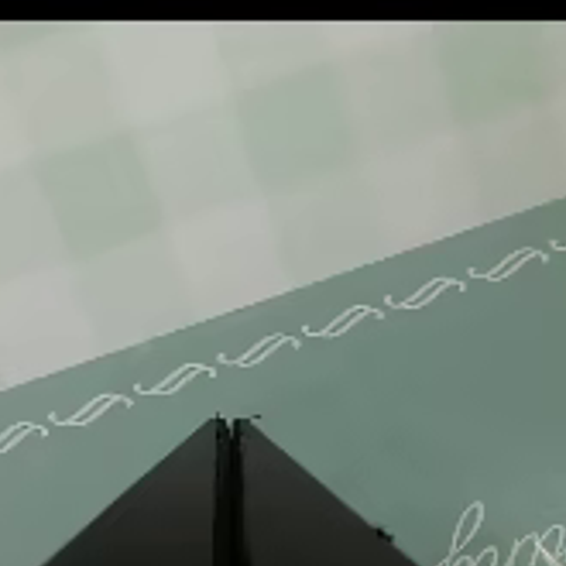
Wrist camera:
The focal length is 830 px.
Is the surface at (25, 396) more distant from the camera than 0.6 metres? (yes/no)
No
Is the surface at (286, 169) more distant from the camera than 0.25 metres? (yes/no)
Yes
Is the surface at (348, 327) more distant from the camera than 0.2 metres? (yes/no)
Yes
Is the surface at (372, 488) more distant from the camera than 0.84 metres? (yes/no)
No
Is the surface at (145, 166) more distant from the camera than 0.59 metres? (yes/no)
No
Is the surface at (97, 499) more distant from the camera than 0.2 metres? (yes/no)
Yes
